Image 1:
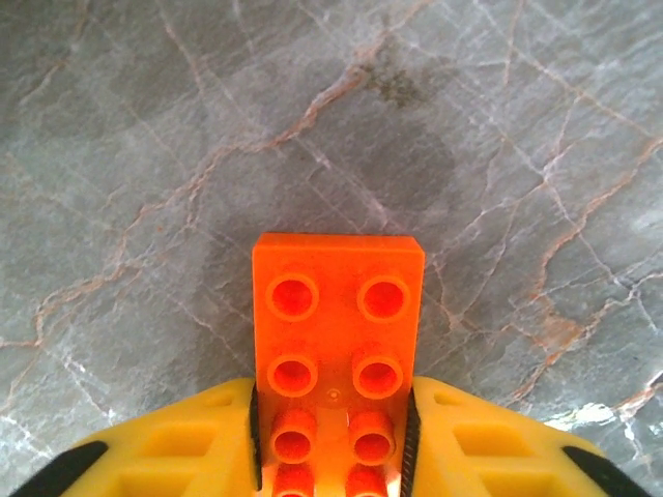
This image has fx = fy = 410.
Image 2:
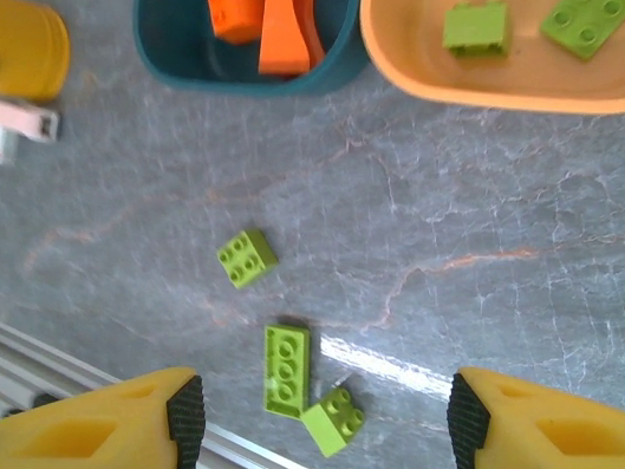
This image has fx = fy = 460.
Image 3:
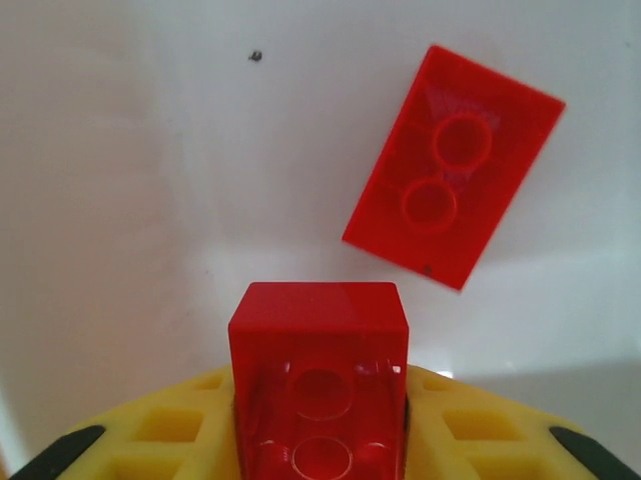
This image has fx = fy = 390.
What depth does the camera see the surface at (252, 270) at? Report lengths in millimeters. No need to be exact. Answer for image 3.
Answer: The surface at (252, 270) has a depth from the camera of 126 mm.
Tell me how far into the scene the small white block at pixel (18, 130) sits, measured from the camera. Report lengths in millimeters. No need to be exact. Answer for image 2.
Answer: The camera depth at the small white block at pixel (18, 130) is 429 mm.
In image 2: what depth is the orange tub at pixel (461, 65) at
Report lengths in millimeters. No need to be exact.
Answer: The z-distance from the camera to the orange tub at pixel (461, 65) is 269 mm.
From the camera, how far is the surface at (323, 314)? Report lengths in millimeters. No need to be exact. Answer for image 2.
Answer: The distance between the lens and the surface at (323, 314) is 332 mm.
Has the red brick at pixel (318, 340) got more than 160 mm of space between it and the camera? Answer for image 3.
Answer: no
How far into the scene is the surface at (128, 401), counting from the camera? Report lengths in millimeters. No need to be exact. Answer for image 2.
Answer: Looking through the camera, the surface at (128, 401) is about 76 mm away.
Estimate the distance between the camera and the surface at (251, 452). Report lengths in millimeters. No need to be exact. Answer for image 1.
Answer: The depth of the surface at (251, 452) is 73 mm.
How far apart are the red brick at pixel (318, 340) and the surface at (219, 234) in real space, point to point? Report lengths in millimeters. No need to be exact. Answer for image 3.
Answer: The distance from the red brick at pixel (318, 340) to the surface at (219, 234) is 66 mm.
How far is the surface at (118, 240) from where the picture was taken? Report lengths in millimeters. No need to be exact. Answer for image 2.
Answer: The camera depth at the surface at (118, 240) is 422 mm.
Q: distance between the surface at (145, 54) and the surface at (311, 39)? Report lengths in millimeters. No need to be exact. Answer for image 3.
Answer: The distance separating the surface at (145, 54) and the surface at (311, 39) is roughly 46 mm.
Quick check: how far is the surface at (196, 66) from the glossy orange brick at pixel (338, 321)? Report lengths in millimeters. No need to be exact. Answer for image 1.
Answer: Straight-line distance, the surface at (196, 66) to the glossy orange brick at pixel (338, 321): 53 mm.
